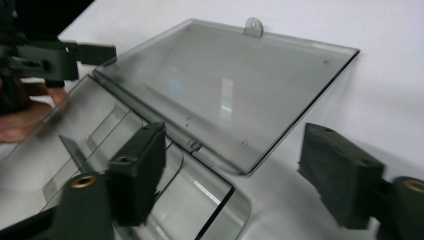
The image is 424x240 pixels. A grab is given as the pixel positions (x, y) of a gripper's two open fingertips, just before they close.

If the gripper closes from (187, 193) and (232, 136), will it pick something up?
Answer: Yes

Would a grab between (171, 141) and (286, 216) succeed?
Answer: No

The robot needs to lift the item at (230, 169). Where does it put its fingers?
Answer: [[202, 191], [232, 149]]

